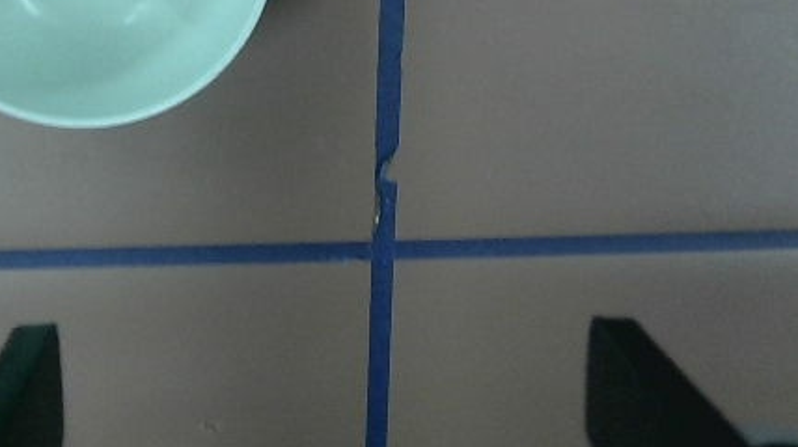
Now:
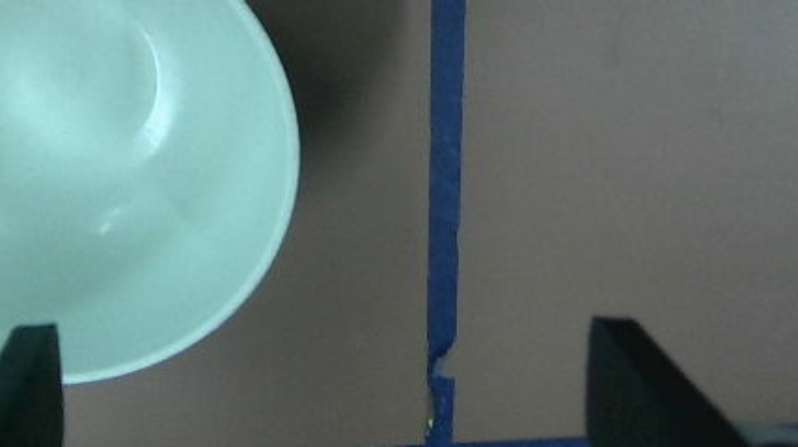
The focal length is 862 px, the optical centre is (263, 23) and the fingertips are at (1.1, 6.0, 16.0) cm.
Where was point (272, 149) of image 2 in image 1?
out of view
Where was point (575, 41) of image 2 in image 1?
out of view
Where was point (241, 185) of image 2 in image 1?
out of view
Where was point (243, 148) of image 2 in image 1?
out of view
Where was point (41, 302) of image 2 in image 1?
[71, 76]
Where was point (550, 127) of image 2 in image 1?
out of view
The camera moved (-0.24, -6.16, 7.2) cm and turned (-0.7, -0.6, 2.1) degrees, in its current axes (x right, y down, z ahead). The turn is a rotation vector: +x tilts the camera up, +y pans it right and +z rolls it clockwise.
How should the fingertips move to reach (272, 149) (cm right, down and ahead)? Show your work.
In image 1: out of view, so can't triangulate
Depth ≈ 22.0 cm
Right of the camera = (x − centre x) × depth ÷ focal length = (272 − 263) × 22.0 ÷ 862 = 0.2 cm
Down from the camera = (y − centre y) × depth ÷ focal length = (149 − 23) × 22.0 ÷ 862 = 3.2 cm
From the fingertips = (right, down, depth) − fingertips = (0.2, 3.2, 22.0) − (1.1, 6.0, 16.0) = (-0.9, -2.8, 6.0) cm
Would closing now pinch that exact spot? no
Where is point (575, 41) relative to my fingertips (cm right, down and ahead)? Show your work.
In image 1: out of view, so can't triangulate
Depth ≈ 25.8 cm
Right of the camera = (x − centre x) × depth ÷ focal length = (575 − 263) × 25.8 ÷ 862 = 9.3 cm
Down from the camera = (y − centre y) × depth ÷ focal length = (41 − 23) × 25.8 ÷ 862 = 0.5 cm
From the fingertips = (right, down, depth) − fingertips = (9.3, 0.5, 25.8) − (1.1, 6.0, 16.0) = (8.2, -5.5, 9.8) cm
Would closing now pinch that exact spot? no
